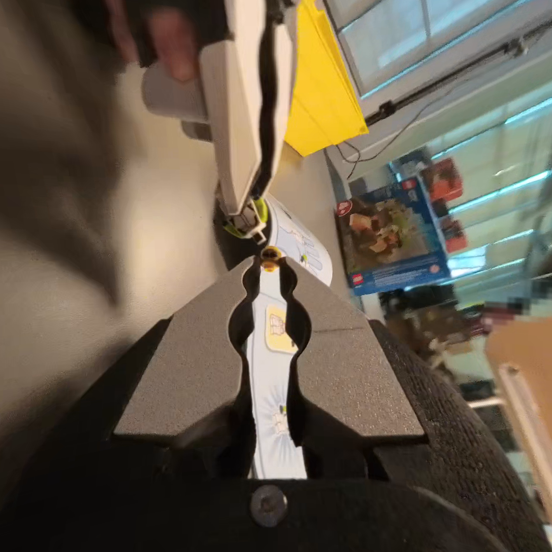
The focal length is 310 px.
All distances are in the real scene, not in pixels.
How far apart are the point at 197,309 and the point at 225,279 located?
19 mm

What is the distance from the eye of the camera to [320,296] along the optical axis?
107 mm

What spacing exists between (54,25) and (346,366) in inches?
8.35

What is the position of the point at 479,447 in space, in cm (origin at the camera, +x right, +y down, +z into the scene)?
(4.0, 3.4, 6.1)

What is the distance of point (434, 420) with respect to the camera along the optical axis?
0.066 m

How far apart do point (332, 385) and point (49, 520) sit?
0.059m

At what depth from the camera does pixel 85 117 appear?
156 millimetres

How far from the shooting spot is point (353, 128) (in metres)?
0.453

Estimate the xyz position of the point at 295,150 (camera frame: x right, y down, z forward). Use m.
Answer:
(0.030, -0.188, 0.484)

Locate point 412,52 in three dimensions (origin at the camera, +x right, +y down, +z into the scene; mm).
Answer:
(1297, -2114, 3093)

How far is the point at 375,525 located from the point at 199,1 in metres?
0.162

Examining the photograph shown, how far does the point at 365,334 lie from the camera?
0.090 m

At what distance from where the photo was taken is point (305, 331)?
94 millimetres

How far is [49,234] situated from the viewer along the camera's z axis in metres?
0.120

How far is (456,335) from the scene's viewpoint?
12.242ft

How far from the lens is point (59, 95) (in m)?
0.147

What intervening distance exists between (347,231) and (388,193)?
94 mm

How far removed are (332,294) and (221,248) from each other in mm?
129
